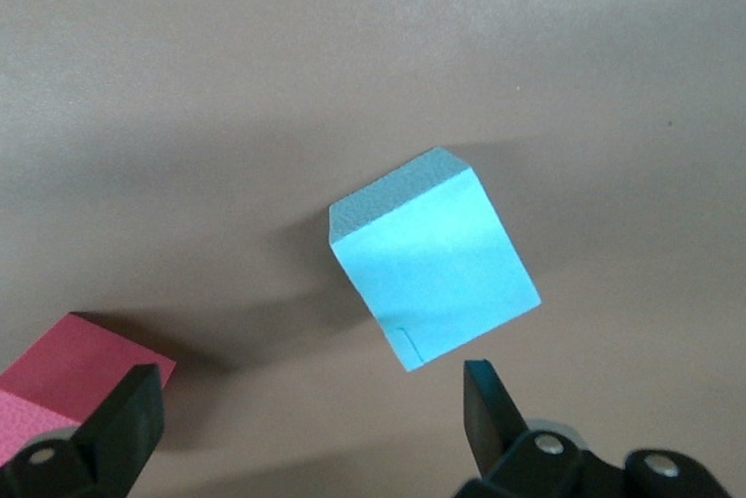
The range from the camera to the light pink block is 22 cm.
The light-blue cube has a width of 6 cm.
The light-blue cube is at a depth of 19 cm.
